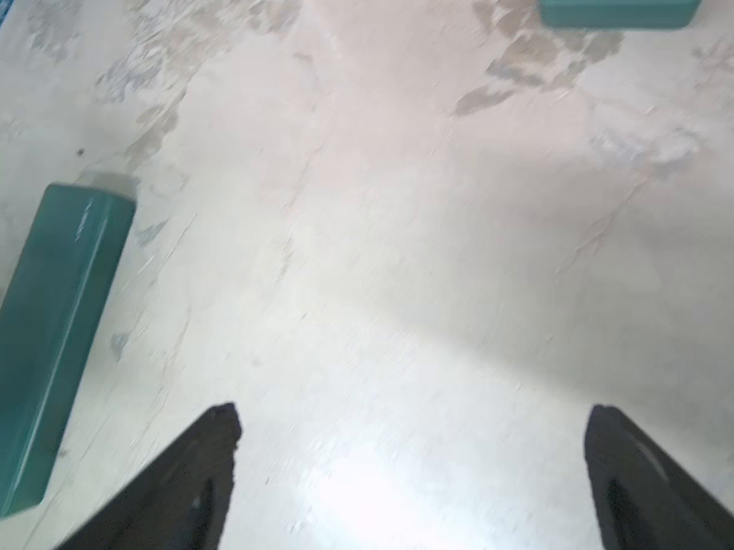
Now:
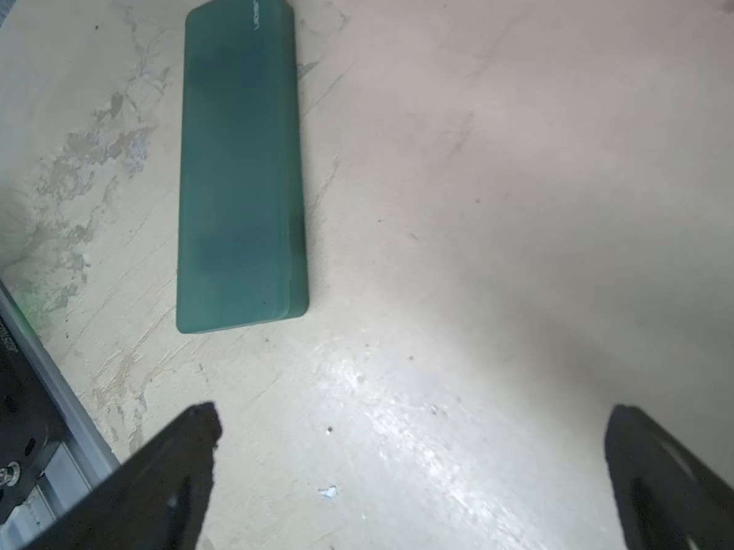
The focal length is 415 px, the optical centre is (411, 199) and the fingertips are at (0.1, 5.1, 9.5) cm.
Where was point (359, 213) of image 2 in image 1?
[211, 352]
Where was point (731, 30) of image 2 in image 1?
[462, 130]
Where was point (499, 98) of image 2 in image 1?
[309, 221]
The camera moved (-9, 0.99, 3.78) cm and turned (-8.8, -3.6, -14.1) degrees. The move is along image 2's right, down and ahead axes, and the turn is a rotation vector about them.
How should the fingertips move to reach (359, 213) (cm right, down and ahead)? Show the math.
In image 1: (211, 352)
Lens distortion: small
Without the rotation = (211, 352) rotated by (8.8, 3.6, 14.1) degrees = (227, 234)
Shift in x = 227 − 359 = -132 px
Pixels from centre = 227 − 411 = -184 px
Depth = (focal length × move right − pixels from centre × move ahead) / shift = (415 × (-9) − (-184) × 3.78) / (-132) = (-3735 − (-695.52)) / (-132) = -3039.48 / (-132) = 23.0 cm
Right of the camera = (x − centre x) × depth / focal length = (359 − 411) × 23.0 / 415 = -2.9 cm
Down from the camera = (y − centre y) × depth / focal length = (213 − 199) × 23.0 / 415 = 0.8 cm
Offset = (right, down, depth) − fingertips = (-2.9, 0.8, 23.0) − (0.1, 5.1, 9.5) = (-3.0, -4.3, 13.5) cm
If I closed now, would that point be between the fingertips? no
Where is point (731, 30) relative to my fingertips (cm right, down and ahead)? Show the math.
In image 1: (462, 130)
Lens distortion: small
Without the rotation = (462, 130) rotated by (8.8, 3.6, 14.1) degrees = (515, 80)
Shift in x = 515 − 731 = -216 px
Pixels from centre = 515 − 411 = 104 px
Depth = (focal length × move right − pixels from centre × move ahead) / shift = (415 × (-9) − 104 × 3.78) / (-216) = (-3735 − 393.12) / (-216) = -4128.12 / (-216) = 19.1 cm
Right of the camera ≈ 14.8 cm
Down from the camera ≈ -7.3 cm
Offset = (right, down, depth) − fingertips = (14.8, -7.3, 19.1) − (0.1, 5.1, 9.5) = (14.7, -12.4, 9.6) cm
If I closed now, would that point be between the fingertips? no
